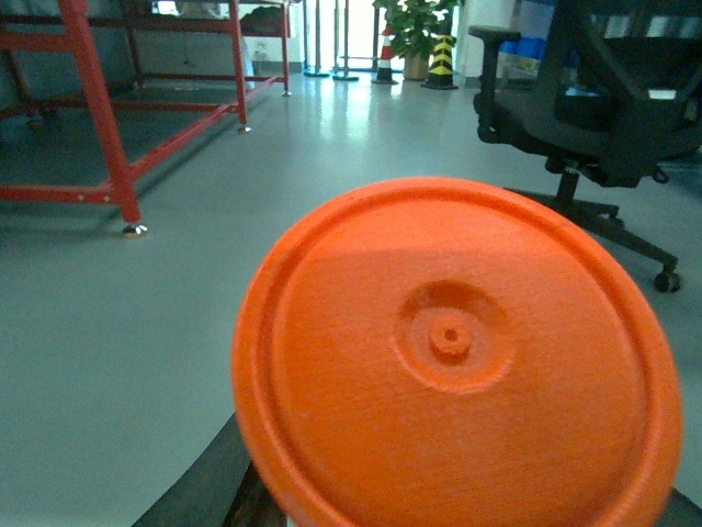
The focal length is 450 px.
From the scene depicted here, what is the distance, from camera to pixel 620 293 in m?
0.063

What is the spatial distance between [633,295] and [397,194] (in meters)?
0.037

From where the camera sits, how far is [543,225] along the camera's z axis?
66mm

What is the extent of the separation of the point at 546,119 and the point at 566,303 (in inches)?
44.51

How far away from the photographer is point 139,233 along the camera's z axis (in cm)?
142.1

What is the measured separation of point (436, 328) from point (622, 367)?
0.088 feet

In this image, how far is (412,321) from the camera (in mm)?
68

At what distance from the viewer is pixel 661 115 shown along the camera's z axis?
952 millimetres

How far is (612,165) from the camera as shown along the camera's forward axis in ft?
3.375

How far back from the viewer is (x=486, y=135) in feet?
4.163

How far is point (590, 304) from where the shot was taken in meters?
0.063

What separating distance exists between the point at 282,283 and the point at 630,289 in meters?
0.051

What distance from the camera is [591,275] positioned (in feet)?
0.211

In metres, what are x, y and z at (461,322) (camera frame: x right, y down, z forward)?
(0.015, 0.007, 0.067)

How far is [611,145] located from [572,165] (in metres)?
0.284

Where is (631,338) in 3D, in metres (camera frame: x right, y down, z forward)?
(0.039, 0.009, 0.063)

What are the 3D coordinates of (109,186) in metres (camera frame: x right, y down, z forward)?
(-0.815, -0.286, 1.431)
